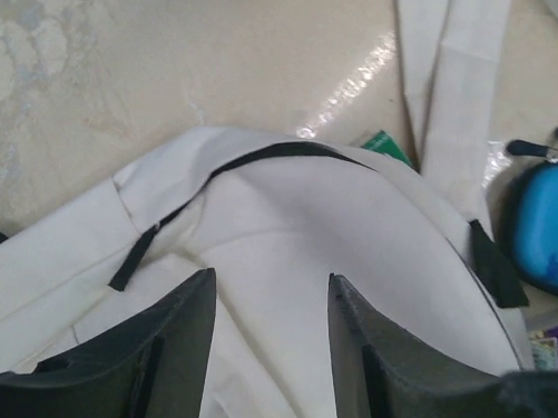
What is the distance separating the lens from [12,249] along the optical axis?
30.3 cm

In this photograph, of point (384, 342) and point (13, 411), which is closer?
point (13, 411)

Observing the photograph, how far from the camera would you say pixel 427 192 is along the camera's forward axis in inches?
10.81

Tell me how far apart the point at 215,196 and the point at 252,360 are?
0.11 m

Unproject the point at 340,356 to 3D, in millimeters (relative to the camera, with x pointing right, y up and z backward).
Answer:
(15, -37, -107)

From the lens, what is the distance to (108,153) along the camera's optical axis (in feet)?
1.12

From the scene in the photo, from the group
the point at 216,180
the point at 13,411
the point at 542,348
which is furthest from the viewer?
the point at 542,348

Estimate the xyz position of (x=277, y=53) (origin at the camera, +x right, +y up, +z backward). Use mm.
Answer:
(-1, 124, -345)

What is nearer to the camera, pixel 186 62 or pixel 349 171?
pixel 349 171

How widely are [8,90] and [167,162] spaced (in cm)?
15.9

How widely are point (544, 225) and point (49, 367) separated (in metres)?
0.33

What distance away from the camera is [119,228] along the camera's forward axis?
0.30 metres

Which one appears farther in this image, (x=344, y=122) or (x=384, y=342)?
(x=344, y=122)

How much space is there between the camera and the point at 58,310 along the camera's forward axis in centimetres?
29.9

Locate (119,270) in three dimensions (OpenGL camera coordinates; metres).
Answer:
(-0.104, -0.040, -0.286)

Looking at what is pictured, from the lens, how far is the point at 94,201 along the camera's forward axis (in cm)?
30.4

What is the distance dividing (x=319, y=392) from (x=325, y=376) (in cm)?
1.3

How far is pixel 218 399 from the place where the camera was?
28.5 centimetres

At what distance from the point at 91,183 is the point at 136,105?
0.07 metres

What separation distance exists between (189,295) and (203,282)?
1.3cm

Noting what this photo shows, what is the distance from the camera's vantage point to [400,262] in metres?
0.24

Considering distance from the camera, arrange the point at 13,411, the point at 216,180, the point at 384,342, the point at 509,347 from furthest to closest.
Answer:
1. the point at 216,180
2. the point at 509,347
3. the point at 384,342
4. the point at 13,411

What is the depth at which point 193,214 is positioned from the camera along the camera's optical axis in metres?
0.29
